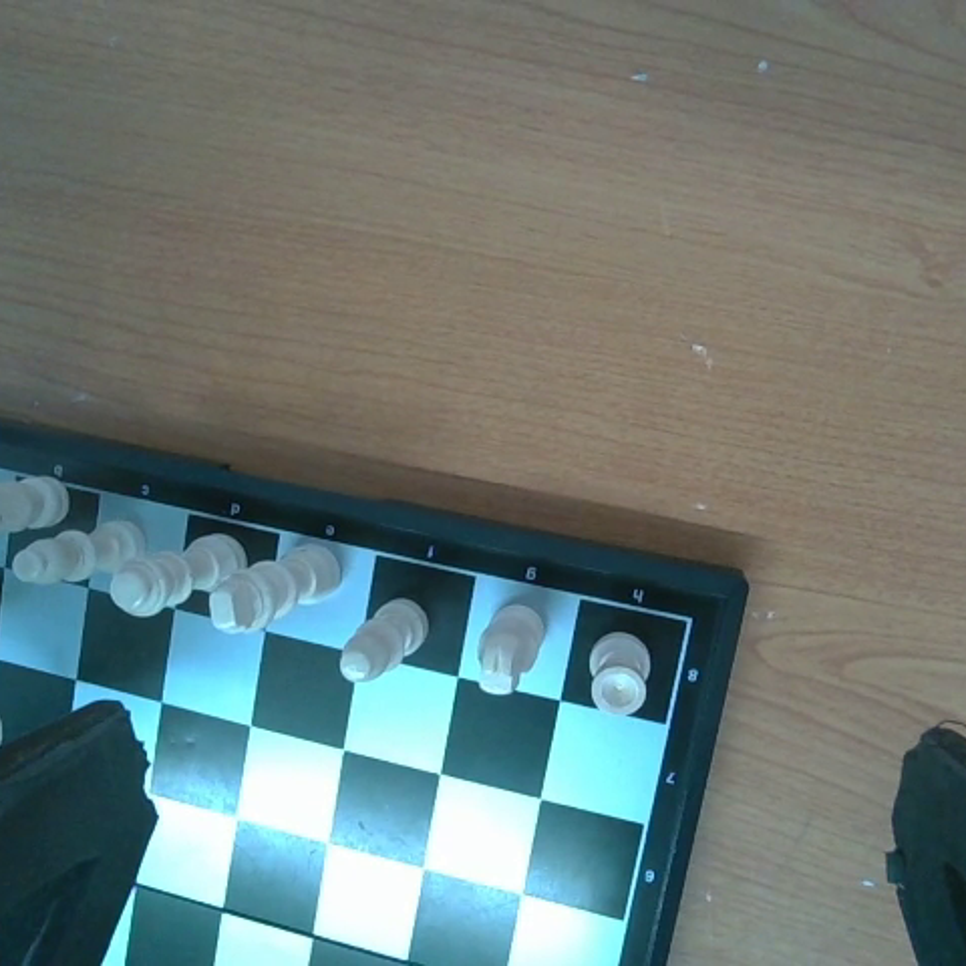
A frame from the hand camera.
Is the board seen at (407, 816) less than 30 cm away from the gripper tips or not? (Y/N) Y
